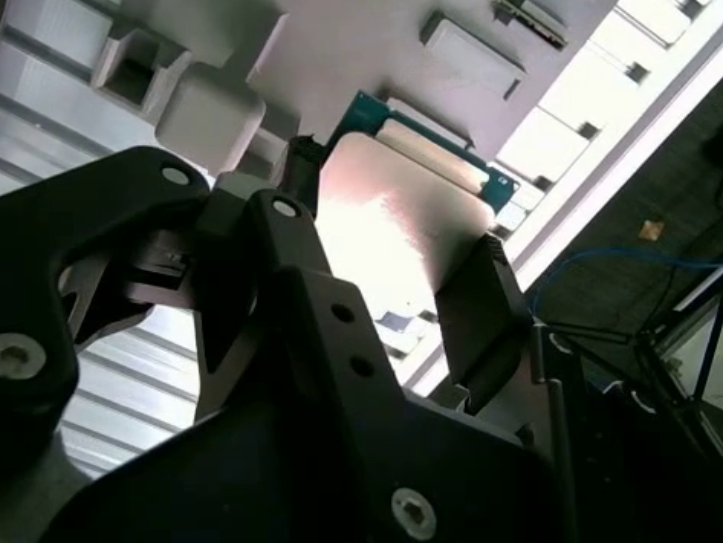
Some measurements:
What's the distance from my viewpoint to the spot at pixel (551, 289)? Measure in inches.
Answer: 54.9
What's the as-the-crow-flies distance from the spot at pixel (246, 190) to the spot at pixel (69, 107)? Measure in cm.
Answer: 27.0
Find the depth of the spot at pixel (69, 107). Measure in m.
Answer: 0.337
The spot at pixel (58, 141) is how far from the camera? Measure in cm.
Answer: 34.7
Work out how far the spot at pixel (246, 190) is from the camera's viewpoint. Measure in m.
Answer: 0.122
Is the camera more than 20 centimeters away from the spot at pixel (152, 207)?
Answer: No
